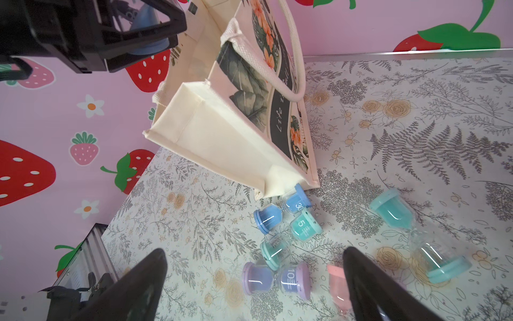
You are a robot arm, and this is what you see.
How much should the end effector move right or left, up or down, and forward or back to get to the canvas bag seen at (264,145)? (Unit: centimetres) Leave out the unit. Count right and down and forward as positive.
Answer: 1.2, -0.1, 14.2
